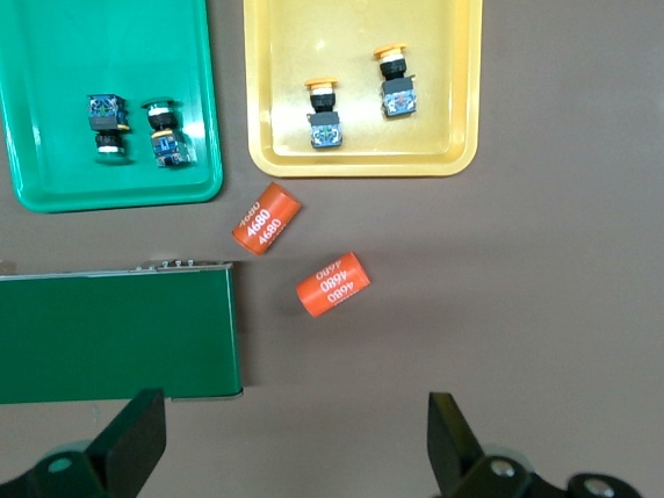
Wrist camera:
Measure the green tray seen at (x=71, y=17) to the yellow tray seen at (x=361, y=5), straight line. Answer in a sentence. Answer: They're about 13 inches apart.
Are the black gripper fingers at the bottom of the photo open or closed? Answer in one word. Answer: Open
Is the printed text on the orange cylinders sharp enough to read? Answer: Yes, the printed numbers are clear enough to read.
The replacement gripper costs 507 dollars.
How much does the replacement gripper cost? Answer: 507 dollars
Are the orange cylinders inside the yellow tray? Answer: No, they are lying on the grey surface outside it.
